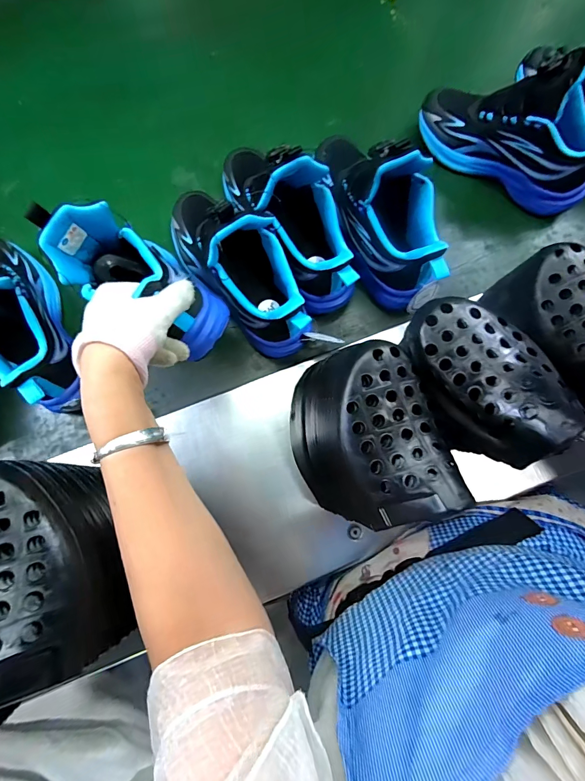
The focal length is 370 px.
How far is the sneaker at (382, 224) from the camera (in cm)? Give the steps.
Opposite edges: (338, 137), (400, 312)
True span across the view ≈ 22.1 cm
Span in the image = √((400 - 338)² + (312 - 137)²) = 186 px
Depth = focal length × true span / span in the image = 370 × 22.1 / 186 = 44.0 cm
